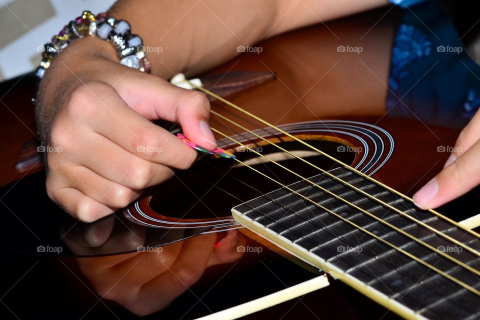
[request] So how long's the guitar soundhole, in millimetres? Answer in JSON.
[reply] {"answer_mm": 103}
